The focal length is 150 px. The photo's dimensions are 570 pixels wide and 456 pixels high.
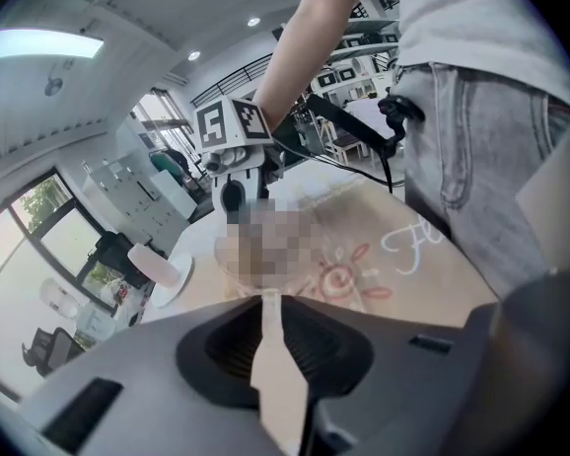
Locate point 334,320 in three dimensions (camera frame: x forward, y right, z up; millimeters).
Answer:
(66, 25, -45)

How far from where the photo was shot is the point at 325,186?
12.23 inches

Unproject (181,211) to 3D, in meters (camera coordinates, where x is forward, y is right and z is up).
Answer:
(2.301, -1.845, 0.287)

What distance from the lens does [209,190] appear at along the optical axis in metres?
2.986

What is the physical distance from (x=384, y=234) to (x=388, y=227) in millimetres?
13

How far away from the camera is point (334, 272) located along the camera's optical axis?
6.80 inches

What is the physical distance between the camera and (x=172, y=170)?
2358 millimetres

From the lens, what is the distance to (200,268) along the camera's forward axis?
292 mm

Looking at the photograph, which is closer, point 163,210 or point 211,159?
point 211,159

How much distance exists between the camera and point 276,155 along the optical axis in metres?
0.197

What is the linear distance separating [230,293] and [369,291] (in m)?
0.191

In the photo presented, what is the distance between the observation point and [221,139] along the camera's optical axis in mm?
150

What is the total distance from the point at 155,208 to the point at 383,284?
265.1 centimetres

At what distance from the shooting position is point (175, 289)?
0.883 feet

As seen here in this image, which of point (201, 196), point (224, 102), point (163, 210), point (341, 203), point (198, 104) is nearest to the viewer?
point (224, 102)

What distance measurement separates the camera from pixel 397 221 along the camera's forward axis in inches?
7.02

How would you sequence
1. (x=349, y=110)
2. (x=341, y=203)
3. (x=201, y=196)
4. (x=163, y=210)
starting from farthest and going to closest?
(x=201, y=196) > (x=163, y=210) > (x=349, y=110) > (x=341, y=203)

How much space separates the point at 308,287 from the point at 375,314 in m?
0.079

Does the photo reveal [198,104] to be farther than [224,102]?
Yes

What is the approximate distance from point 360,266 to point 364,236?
0.044 metres

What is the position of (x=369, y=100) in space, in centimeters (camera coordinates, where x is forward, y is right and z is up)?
(116.9, 92.2, 132.9)

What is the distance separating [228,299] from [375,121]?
1.883m
